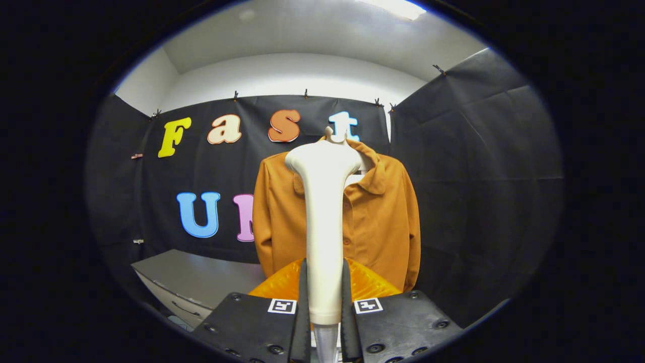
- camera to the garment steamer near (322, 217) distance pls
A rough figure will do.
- 14 centimeters
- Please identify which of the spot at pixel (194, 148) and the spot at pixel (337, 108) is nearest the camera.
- The spot at pixel (194, 148)
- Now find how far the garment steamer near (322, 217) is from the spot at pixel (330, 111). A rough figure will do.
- 111 centimeters
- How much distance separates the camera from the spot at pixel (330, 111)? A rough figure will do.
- 104 centimeters
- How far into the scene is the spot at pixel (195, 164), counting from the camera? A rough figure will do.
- 77 centimeters
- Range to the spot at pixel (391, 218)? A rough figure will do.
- 40 centimeters
